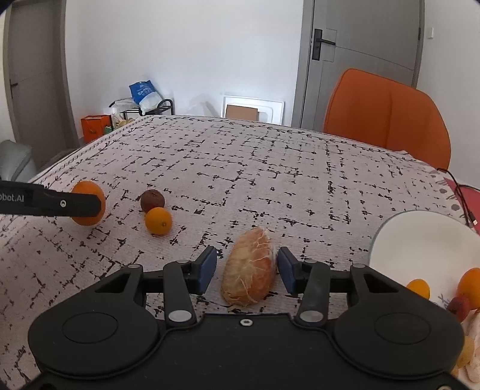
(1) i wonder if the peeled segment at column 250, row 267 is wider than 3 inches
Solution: no
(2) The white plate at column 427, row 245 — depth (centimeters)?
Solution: 15.8 centimeters
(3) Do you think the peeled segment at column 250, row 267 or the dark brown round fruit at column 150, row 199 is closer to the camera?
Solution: the peeled segment
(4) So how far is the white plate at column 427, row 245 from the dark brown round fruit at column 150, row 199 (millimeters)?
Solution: 272 millimeters
